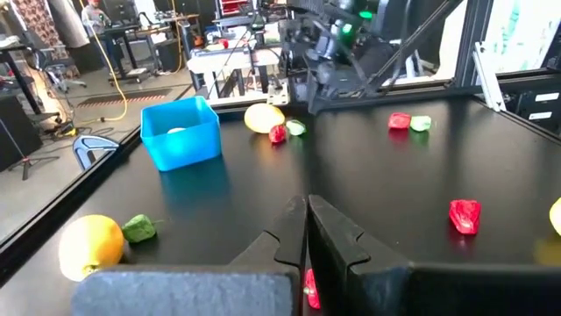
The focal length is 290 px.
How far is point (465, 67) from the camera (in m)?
0.57
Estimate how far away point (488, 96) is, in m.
0.53
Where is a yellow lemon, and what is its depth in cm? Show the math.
Location: (264, 115)
Opposite edges: (244, 118), (284, 118)
Size in the image = 284 - 244 = 40 px
Physical size ≈ 7.6 cm
Distance from the camera = focal length * physical size / size in the image = 290 * 7.6 / 40 = 55.1 cm
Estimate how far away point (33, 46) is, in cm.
309.9
